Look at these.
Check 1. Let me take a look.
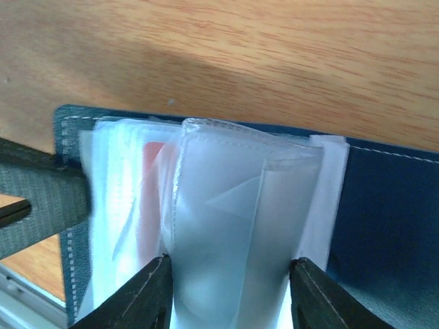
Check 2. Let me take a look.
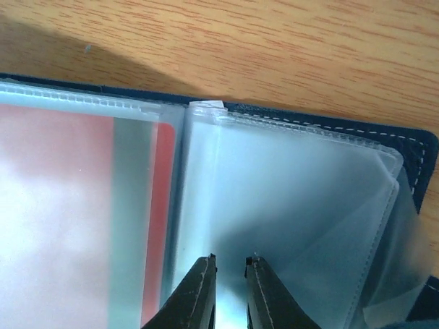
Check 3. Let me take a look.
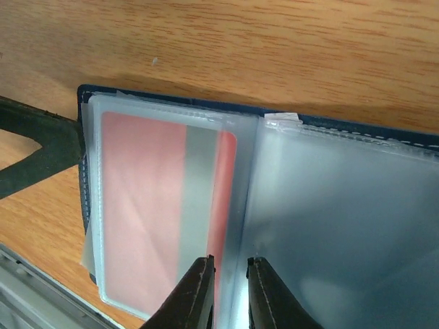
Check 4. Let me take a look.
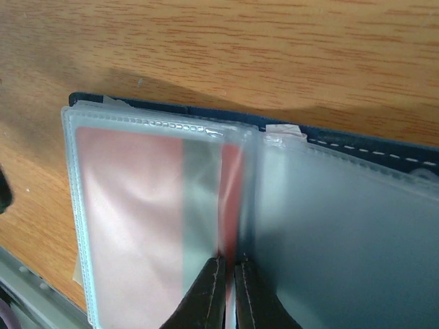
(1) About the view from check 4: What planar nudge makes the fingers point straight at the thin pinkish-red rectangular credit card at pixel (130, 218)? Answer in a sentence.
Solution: Go 3.5 cm left and 1.4 cm up.
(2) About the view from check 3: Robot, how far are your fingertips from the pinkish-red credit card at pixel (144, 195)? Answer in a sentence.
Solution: The gap is 4.1 cm.
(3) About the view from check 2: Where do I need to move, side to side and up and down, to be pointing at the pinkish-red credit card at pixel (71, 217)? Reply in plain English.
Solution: 5.3 cm left and 1.8 cm up in the gripper's own frame.
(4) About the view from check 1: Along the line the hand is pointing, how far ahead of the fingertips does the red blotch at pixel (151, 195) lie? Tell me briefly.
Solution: The red blotch at pixel (151, 195): 1.2 cm.
